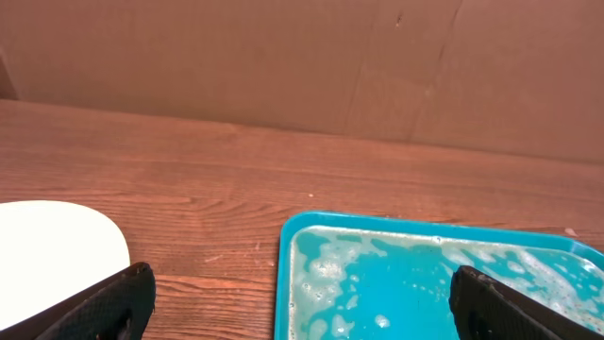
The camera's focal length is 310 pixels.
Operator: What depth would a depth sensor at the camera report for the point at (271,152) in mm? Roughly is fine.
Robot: 524 millimetres
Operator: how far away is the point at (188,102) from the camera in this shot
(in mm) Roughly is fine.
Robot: 589 millimetres
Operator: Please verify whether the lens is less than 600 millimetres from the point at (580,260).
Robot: Yes
